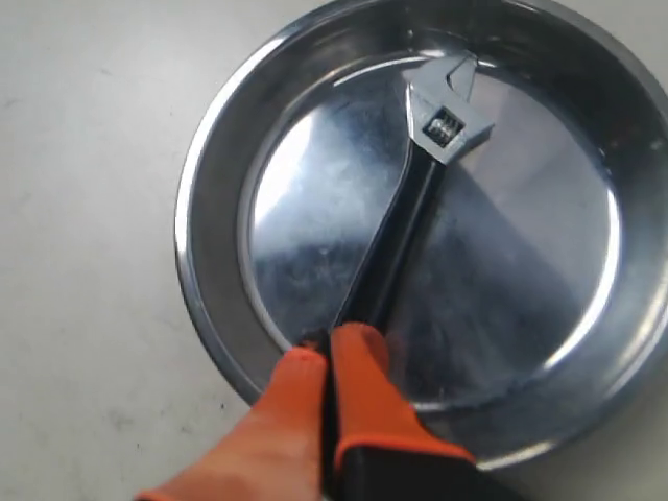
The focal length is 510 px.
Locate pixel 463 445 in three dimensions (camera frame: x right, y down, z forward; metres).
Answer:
(0.053, 0.088, 0.211)

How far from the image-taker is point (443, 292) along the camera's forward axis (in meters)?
0.25

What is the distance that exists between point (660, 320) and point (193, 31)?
28.5 cm

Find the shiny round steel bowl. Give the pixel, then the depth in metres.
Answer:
[209, 283], 0.244 metres

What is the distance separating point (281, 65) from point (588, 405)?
20.7cm

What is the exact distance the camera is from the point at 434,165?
9.93 inches

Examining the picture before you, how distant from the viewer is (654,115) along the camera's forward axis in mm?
219

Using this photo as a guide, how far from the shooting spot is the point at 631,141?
232mm

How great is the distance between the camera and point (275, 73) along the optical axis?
0.27m

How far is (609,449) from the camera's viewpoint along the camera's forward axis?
0.23 m

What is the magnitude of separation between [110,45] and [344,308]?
0.728 ft

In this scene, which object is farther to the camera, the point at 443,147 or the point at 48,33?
the point at 48,33

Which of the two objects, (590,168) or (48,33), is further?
(48,33)

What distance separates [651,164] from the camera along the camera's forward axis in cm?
22.6

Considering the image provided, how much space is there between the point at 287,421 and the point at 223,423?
201mm

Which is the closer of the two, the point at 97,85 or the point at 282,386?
the point at 282,386

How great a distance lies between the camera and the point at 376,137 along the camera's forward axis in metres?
0.27

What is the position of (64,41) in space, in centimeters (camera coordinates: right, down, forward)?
(-17.0, -11.9, 32.9)
